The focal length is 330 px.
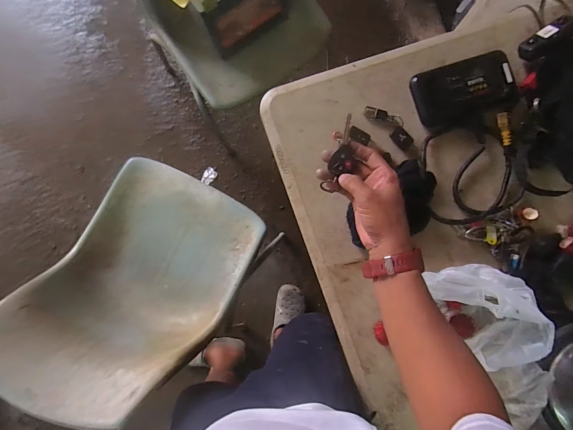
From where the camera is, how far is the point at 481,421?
0.293 metres

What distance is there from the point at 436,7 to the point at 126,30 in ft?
4.210

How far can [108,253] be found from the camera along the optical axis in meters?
0.934

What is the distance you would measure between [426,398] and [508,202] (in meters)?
0.477

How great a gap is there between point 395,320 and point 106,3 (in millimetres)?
1719

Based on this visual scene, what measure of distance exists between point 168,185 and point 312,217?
1.668ft

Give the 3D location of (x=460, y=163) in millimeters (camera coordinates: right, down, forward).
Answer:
(366, -108, 654)

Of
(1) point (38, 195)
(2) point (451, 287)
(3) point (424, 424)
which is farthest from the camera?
(1) point (38, 195)

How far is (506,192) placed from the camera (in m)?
0.643

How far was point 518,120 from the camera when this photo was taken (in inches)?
25.88

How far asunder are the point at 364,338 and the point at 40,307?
70.1cm

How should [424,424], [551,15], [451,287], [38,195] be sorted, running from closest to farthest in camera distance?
[424,424] → [451,287] → [551,15] → [38,195]

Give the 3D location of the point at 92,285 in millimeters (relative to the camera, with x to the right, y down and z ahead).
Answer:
(-481, 176, 868)

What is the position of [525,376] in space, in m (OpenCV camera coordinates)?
(0.418, 0.281, 0.535)

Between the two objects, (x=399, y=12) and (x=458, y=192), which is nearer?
(x=458, y=192)

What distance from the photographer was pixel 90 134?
4.555 ft

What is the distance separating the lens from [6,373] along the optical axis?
0.660m

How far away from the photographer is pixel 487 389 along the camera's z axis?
0.340 metres

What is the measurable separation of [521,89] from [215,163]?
110.3 cm

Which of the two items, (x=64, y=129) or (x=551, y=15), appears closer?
(x=551, y=15)

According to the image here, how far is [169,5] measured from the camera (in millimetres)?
883

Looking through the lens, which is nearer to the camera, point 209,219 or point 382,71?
point 382,71

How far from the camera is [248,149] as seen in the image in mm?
1418
